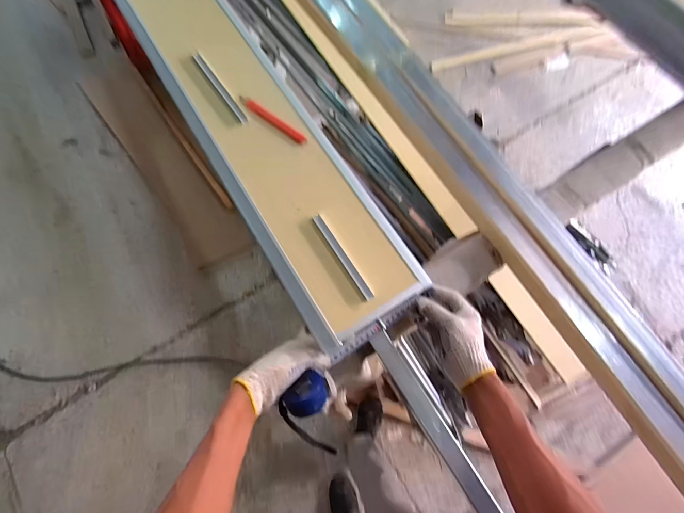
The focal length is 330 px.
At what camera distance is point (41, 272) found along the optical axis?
144.7 centimetres

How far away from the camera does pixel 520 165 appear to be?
5.582 ft

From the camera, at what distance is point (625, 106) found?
6.018ft

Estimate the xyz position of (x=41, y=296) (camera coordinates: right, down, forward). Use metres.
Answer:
(-1.297, 0.173, 1.408)

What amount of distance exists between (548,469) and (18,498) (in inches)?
71.85

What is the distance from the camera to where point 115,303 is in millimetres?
1436

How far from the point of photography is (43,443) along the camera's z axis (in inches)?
50.69

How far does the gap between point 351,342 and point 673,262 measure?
6.305 feet

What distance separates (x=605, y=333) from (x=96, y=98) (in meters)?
2.34

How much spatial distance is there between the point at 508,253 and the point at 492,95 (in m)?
1.66

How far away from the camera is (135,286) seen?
1.46 m

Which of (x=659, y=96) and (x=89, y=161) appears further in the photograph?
(x=659, y=96)

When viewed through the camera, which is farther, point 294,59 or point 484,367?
point 294,59

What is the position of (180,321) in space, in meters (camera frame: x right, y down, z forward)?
(-0.732, 0.295, 1.476)

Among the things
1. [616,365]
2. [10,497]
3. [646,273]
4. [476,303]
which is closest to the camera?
[616,365]

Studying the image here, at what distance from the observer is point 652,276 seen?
5.079ft

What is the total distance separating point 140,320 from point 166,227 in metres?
0.43

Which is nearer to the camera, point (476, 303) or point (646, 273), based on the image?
point (476, 303)

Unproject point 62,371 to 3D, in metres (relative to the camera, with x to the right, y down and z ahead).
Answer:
(-1.152, 0.473, 1.345)

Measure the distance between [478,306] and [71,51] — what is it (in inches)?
98.09

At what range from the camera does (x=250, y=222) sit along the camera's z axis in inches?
20.28

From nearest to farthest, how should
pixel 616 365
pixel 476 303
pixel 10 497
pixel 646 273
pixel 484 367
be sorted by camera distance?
pixel 484 367 < pixel 616 365 < pixel 476 303 < pixel 10 497 < pixel 646 273

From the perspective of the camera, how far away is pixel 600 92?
186.6 cm
